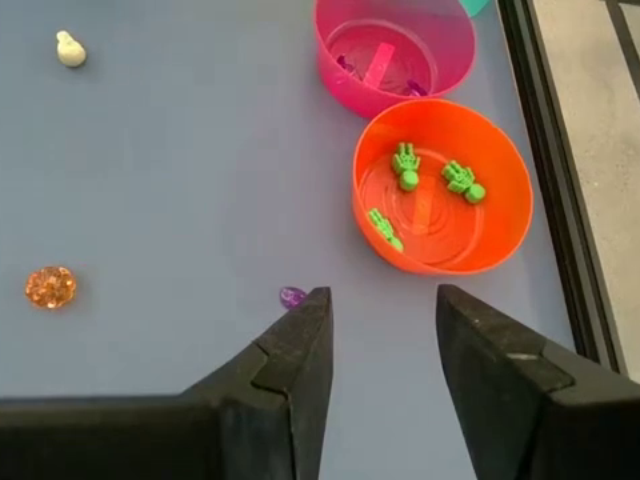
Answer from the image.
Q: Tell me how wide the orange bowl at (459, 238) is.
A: 0.115 m
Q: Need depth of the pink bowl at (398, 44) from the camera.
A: 0.347 m
